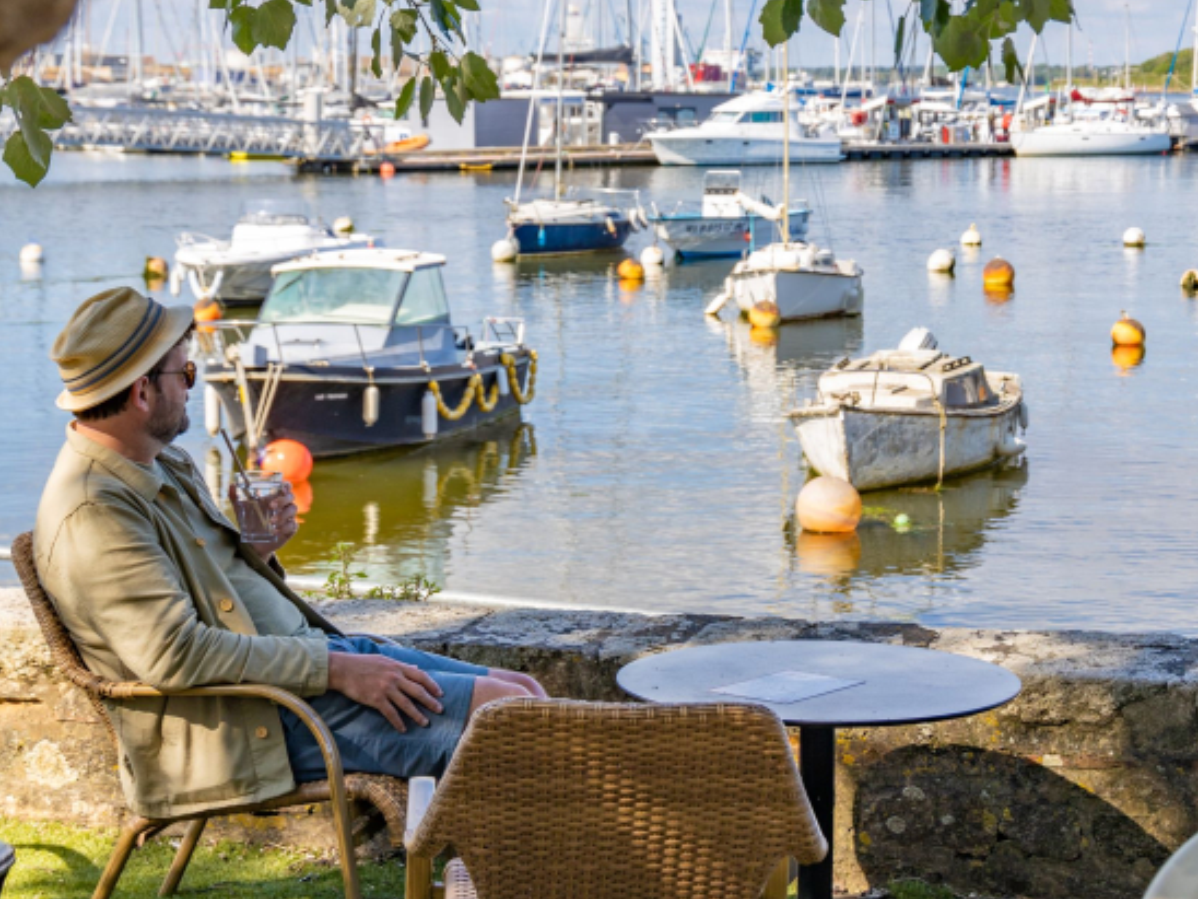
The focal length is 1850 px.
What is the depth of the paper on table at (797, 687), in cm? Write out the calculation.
Endpoints: (721, 699), (853, 677)
Real size ~ 28.9 cm
Apparent size = sqrt((853 - 721)**2 + (699 - 677)**2) = 134 px
Depth = focal length * real size / apparent size = 1850 * 28.9 / 134 = 399.0 cm
